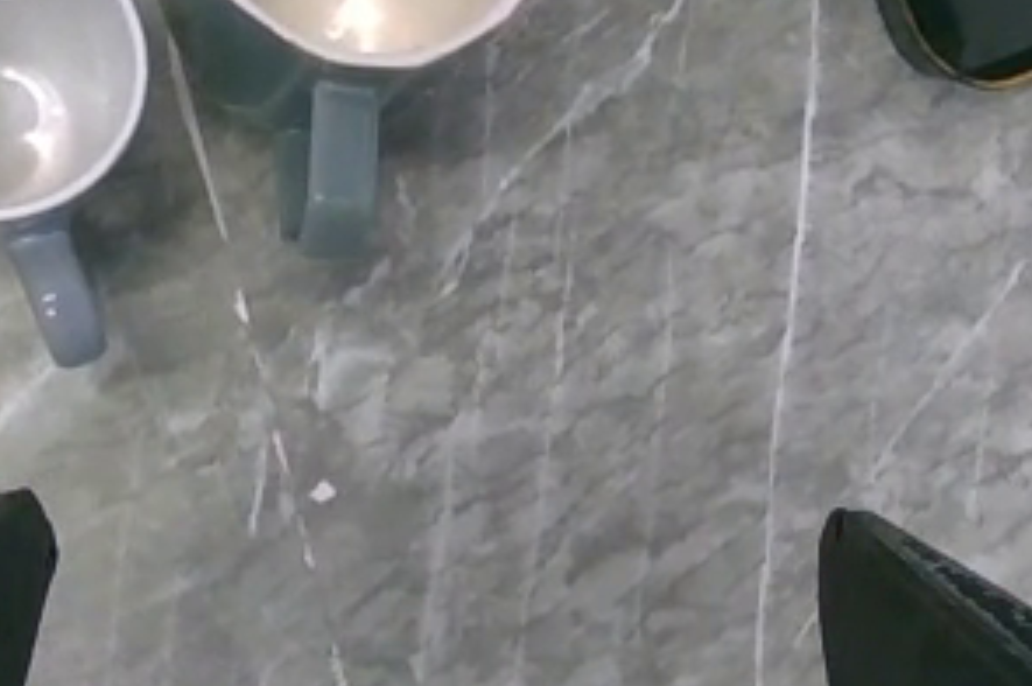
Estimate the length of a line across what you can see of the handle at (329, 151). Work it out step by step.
Physical size ≈ 3.8 cm
Edges: (325, 257), (332, 82)
Size in the image = sqrt((332 - 325)^2 + (257 - 82)^2) = 175 px
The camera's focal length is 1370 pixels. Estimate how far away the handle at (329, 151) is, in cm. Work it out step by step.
Distance = focal length * physical size / size in the image = 1370 * 3.8 / 175 = 29.7 cm
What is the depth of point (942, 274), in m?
0.449
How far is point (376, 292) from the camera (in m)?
0.396
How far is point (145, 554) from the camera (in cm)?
37.3
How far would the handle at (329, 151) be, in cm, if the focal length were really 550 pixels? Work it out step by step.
Distance = focal length * physical size / size in the image = 550 * 3.8 / 175 = 11.9 cm
